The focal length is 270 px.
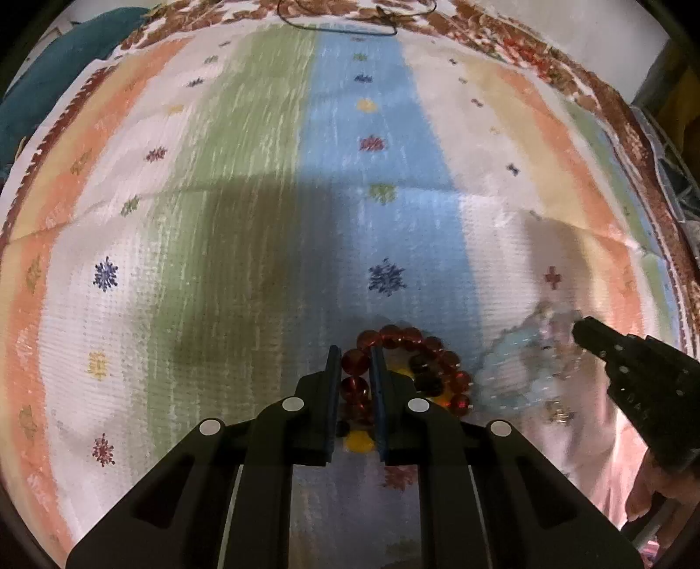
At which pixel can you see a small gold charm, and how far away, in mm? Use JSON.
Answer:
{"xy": [554, 413], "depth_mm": 144}

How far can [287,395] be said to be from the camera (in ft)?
0.42

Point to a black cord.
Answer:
[342, 30]

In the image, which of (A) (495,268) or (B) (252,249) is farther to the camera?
(A) (495,268)

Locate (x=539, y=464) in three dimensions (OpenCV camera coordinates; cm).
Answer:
(4.7, 4.5, 4.6)

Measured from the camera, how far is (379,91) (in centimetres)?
22.0

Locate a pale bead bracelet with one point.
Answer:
(516,362)

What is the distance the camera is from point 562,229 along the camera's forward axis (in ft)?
0.65

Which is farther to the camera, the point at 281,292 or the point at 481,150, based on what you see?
the point at 481,150

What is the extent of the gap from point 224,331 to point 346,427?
8.1 centimetres

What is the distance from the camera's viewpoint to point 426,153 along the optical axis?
197 mm

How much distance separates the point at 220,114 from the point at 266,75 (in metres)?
0.08

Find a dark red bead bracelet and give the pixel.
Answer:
[415,345]

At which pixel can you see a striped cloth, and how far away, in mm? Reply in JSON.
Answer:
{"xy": [245, 218], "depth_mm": 155}

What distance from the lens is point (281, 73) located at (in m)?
0.21

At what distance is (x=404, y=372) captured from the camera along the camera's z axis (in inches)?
5.38

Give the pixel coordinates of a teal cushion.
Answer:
(52, 86)

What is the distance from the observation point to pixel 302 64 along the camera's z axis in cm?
22.1

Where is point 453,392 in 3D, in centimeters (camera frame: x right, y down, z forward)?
(5.4, 5.7, 13.3)

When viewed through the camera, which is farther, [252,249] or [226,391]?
[252,249]

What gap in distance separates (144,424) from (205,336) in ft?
0.23

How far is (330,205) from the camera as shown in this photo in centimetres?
16.8

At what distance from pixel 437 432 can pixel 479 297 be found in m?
0.12
